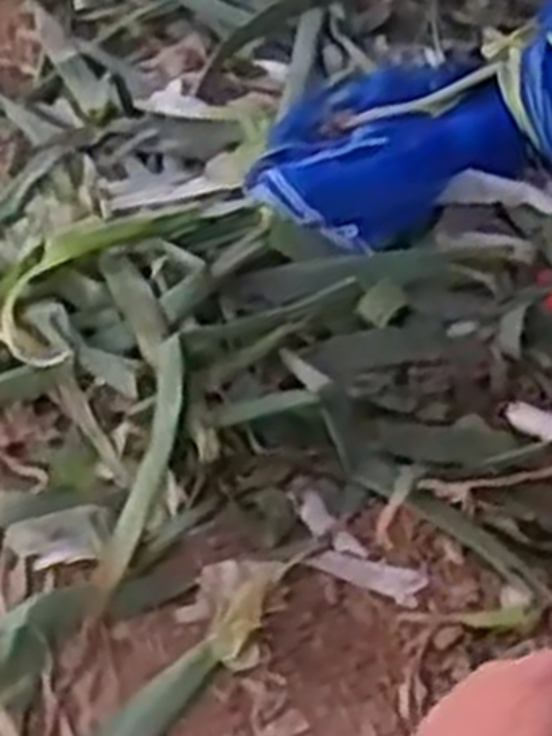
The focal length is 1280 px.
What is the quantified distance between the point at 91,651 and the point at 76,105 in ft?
2.379

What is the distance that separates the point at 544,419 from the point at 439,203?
0.894ft

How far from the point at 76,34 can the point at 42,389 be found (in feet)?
2.017

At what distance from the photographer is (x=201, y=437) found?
106.5 cm

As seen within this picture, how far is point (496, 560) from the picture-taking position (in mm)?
1035

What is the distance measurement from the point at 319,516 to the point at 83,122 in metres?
0.573

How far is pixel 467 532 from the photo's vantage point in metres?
1.051

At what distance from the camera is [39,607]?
3.181ft

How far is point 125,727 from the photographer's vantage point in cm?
93.8

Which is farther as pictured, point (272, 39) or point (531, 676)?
point (272, 39)

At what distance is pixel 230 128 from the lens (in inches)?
55.12

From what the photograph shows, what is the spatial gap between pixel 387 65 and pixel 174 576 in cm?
73.4

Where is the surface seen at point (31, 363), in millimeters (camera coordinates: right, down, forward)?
(-215, -4, 1127)

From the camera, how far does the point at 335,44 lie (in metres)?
1.530

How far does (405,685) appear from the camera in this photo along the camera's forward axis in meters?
0.963

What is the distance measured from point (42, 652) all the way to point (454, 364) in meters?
0.450

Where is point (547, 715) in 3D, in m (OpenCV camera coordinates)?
(0.088, 0.113, 0.414)

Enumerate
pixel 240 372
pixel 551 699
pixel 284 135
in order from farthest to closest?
1. pixel 284 135
2. pixel 240 372
3. pixel 551 699

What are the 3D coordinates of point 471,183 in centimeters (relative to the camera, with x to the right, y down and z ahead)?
(20.0, -18.8, 129.3)

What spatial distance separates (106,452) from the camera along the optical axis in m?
1.080

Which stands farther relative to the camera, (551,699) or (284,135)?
(284,135)

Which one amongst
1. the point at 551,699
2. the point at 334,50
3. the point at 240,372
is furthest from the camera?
the point at 334,50

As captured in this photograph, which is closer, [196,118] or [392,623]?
[392,623]
